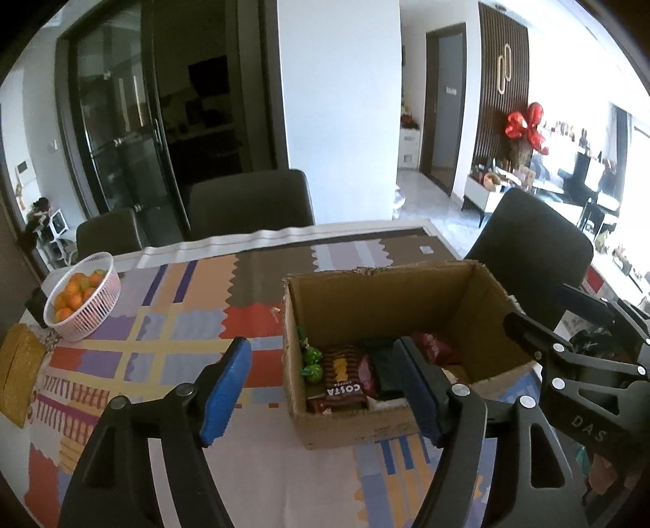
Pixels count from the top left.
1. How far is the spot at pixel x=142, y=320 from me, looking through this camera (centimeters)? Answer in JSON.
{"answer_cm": 40}
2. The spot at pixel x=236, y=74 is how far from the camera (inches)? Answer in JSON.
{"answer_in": 40}
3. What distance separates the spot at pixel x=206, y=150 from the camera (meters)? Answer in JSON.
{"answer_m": 2.25}
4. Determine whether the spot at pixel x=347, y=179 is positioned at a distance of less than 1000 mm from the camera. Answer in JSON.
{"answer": false}
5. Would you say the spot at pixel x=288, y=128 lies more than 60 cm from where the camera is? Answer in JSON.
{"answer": true}
